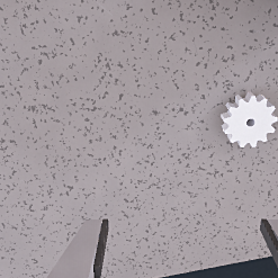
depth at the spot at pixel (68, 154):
11.2 inches
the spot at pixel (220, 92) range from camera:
10.6 inches
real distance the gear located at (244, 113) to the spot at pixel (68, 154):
4.8 inches
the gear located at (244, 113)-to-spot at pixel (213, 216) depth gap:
1.6 inches
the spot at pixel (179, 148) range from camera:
11.1 inches
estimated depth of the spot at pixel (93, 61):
10.3 inches
